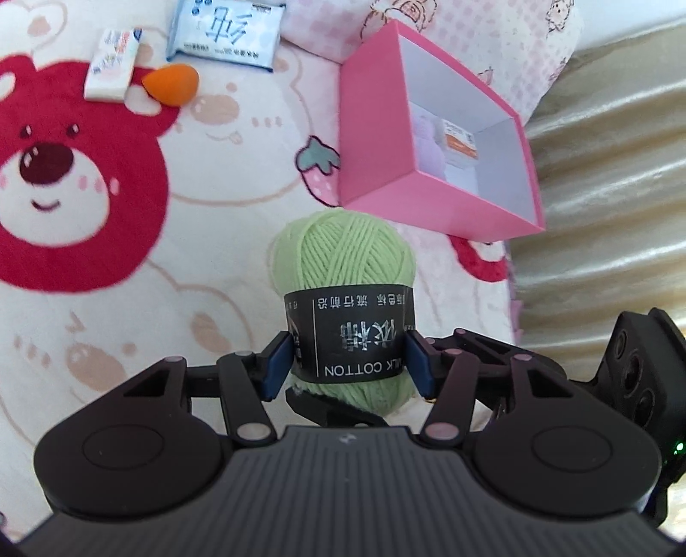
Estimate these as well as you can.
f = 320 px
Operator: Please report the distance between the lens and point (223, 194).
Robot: 25.5 centimetres
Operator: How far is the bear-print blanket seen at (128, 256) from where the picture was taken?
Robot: 20.0 centimetres
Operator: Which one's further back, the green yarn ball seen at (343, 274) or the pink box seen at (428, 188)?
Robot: The pink box
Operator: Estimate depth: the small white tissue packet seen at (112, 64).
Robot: 17.7 centimetres
